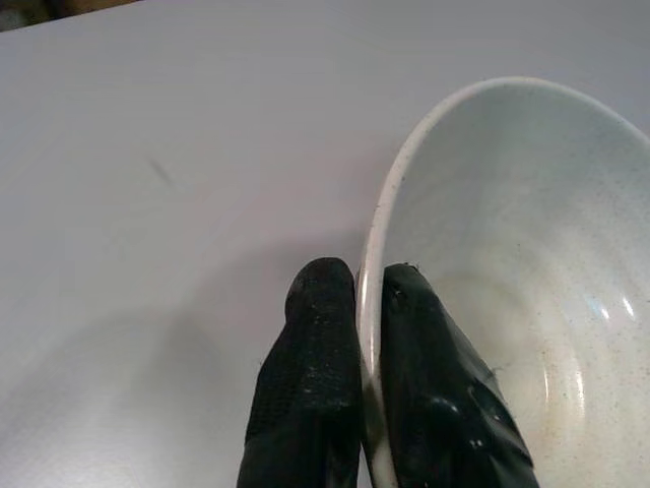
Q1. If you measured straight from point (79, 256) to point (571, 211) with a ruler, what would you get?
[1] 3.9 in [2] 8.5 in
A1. 2

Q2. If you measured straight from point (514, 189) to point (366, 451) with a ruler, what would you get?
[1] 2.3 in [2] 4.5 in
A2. 2

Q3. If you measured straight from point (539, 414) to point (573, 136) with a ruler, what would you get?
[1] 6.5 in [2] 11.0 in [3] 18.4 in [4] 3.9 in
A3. 4

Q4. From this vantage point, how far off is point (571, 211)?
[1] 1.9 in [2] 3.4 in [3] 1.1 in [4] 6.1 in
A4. 4

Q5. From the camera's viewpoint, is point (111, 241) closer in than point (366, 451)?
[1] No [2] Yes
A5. 1

